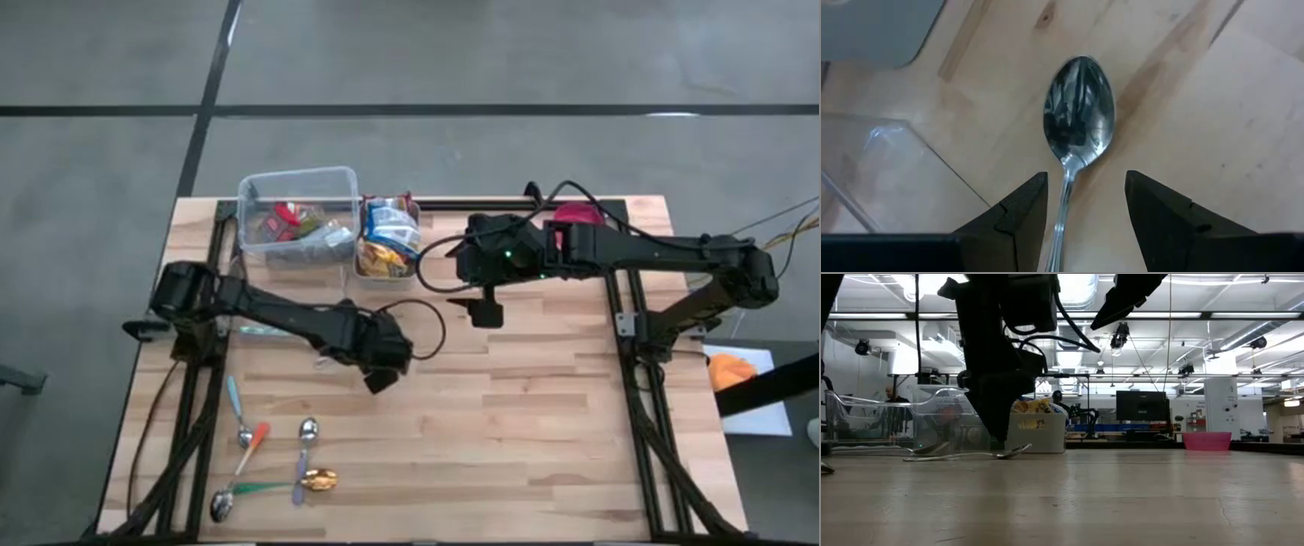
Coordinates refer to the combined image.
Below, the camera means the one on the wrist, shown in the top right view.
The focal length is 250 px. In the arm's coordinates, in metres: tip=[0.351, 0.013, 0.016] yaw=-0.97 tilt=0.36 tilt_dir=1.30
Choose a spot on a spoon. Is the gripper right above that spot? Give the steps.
Spoon: pixel (1078, 113)
Going straight down, the gripper lands at: (1095, 168)
Error right in the picture ~ -0.004 m
Error up in the picture ~ 0.029 m
Picture right, in the arm's axes = (cos(yaw), sin(yaw)) = (cos(-0.97), sin(-0.97)) = (0.565, -0.825)
Picture up, in the arm's axes = (-sin(yaw), cos(yaw)) = (0.825, 0.565)
Move = error right * picture right + error up * picture up = -0.004 * (0.565, -0.825) + 0.029 * (0.825, 0.565) = (0.022, 0.020) m
Goal = tip + move = (0.351, 0.013) + (0.022, 0.020) = (0.373, 0.033) m
Length of the move = sqrt(0.022**2 + 0.020**2) = 0.030 m
Lined up (within 0.02 m)? 0.030 >= 0.02, so no
